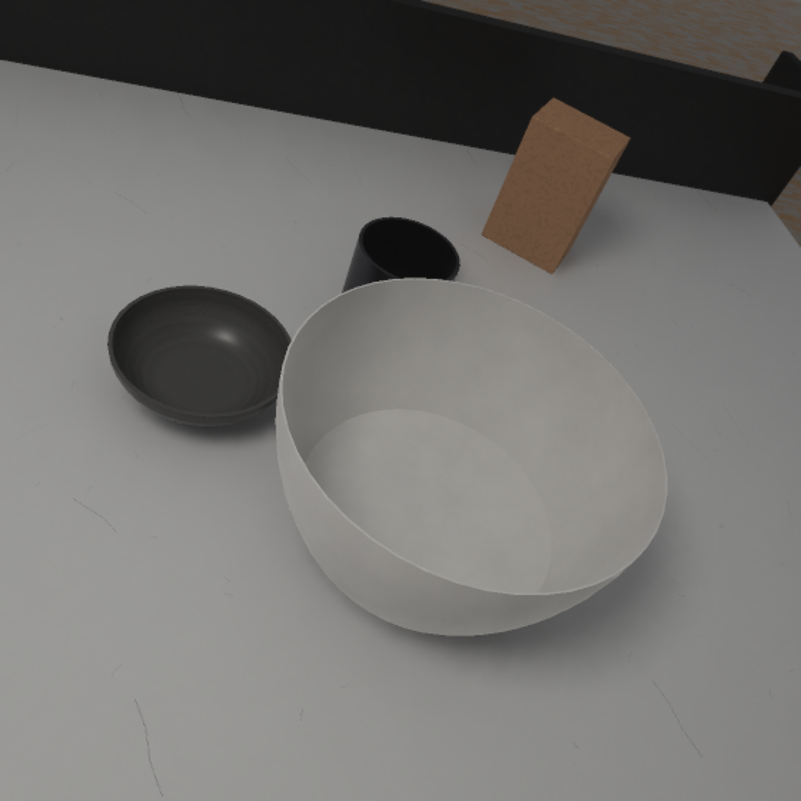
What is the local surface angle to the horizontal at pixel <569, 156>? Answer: ~90 degrees
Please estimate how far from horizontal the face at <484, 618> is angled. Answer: ~80 degrees
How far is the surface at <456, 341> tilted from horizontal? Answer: ~76 degrees
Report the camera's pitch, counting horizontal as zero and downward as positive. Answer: ~45 degrees
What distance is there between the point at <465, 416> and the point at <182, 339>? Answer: ~236 millimeters
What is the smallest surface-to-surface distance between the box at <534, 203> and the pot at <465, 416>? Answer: ~238 millimeters
